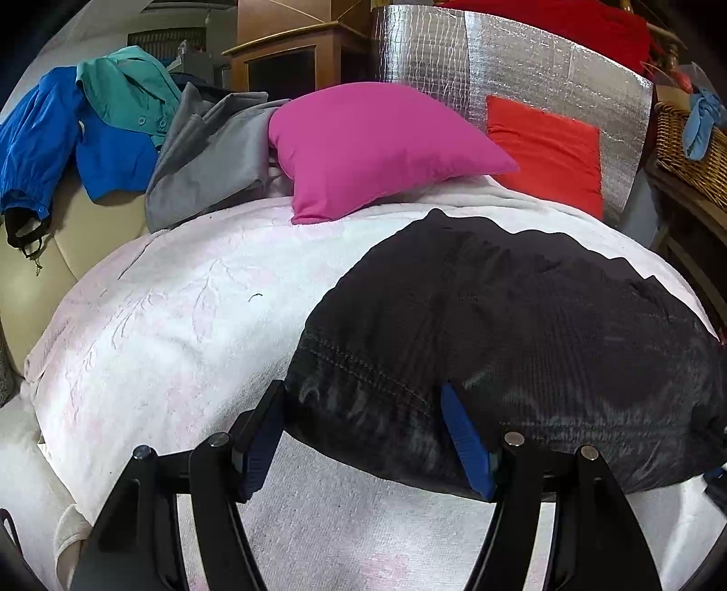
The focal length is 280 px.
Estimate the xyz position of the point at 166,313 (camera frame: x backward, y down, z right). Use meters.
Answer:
(-0.254, 0.005, -0.222)

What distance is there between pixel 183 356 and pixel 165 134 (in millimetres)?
542

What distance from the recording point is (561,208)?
0.51 meters

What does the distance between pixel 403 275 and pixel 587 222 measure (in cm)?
61.8

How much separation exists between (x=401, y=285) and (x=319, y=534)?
0.523 feet

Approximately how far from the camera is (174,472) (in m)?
0.06

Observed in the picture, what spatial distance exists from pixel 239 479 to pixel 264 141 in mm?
573

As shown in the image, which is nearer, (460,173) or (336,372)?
(336,372)

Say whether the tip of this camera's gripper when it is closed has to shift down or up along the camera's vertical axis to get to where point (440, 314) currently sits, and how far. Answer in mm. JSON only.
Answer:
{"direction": "up", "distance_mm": 32}

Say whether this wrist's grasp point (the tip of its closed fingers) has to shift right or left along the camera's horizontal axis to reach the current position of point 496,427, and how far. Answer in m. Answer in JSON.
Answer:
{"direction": "right", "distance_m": 0.042}

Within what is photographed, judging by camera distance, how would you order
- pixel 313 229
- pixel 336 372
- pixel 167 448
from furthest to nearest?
pixel 313 229 → pixel 167 448 → pixel 336 372

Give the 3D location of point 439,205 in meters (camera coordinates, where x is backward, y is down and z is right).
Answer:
(-0.476, -0.193, 0.141)

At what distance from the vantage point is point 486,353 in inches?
5.26

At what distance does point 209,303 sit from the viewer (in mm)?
266

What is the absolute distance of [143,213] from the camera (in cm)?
39.6

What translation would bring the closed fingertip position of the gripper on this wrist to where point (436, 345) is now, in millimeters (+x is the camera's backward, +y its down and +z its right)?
(-4, -17, 37)

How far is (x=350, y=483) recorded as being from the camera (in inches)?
5.75

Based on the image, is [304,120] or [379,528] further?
[304,120]

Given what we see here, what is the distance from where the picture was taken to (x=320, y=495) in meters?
0.14

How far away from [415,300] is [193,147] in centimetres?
60.6

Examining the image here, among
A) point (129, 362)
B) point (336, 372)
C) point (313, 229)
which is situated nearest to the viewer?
point (336, 372)

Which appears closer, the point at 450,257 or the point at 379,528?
the point at 379,528

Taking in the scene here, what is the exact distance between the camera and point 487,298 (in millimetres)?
168

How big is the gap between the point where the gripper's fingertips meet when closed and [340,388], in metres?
0.02

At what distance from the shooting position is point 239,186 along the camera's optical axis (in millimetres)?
437

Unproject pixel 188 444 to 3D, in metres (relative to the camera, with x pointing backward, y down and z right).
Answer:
(-0.154, 0.097, -0.126)

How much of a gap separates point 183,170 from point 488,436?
2.134 feet
